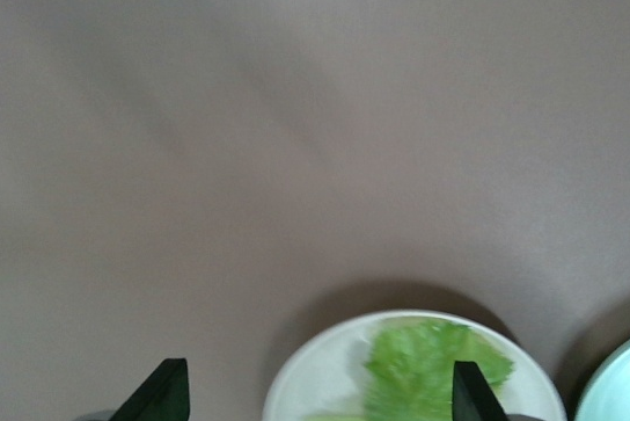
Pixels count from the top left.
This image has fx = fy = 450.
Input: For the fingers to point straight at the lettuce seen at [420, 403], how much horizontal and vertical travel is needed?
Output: It needs 2.6 inches right and 3.8 inches down.
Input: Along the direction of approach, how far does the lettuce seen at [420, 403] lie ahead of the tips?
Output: Estimated 6.7 inches.
